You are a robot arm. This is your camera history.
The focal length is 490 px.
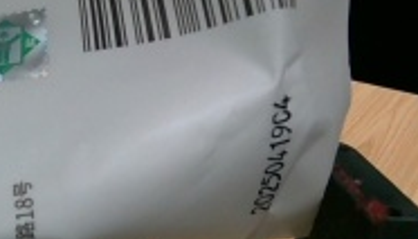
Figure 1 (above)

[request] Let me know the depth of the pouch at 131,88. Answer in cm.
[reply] About 6.0cm.
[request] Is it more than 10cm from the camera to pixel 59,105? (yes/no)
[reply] No.
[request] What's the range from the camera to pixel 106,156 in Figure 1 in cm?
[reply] About 5.8cm.
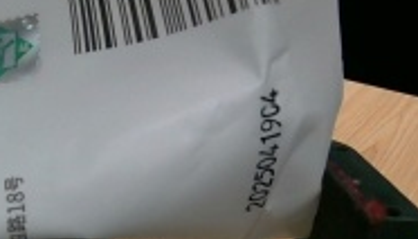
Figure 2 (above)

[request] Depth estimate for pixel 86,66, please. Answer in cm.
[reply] About 6.2cm.
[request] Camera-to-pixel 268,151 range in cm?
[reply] About 6.5cm.
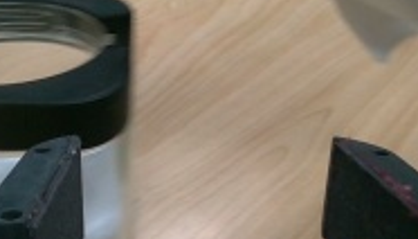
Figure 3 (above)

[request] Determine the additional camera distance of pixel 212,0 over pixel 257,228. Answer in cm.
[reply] About 20.3cm.
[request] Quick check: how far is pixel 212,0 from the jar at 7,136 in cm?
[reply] About 30.8cm.
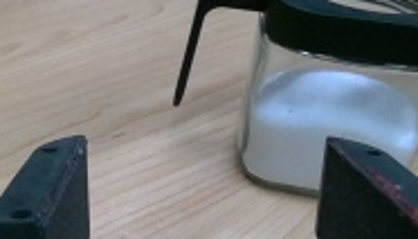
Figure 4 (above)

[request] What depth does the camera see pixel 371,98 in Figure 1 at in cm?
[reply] About 39.1cm.
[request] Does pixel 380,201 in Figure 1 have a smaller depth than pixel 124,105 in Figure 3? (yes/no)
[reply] Yes.
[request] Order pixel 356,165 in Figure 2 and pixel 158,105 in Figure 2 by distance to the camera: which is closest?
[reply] Pixel 158,105 in Figure 2.
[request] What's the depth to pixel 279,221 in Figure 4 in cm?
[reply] About 20.0cm.
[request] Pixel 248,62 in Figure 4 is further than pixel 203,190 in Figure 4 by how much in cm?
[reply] About 10.3cm.
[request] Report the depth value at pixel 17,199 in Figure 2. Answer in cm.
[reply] About 5.9cm.
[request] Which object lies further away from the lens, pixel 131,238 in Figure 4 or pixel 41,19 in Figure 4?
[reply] Pixel 41,19 in Figure 4.
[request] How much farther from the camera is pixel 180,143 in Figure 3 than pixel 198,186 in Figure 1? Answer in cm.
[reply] 18.0cm.
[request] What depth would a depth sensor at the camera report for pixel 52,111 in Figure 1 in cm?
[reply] About 6.0cm.
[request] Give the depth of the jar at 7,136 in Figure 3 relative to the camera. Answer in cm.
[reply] About 11.4cm.
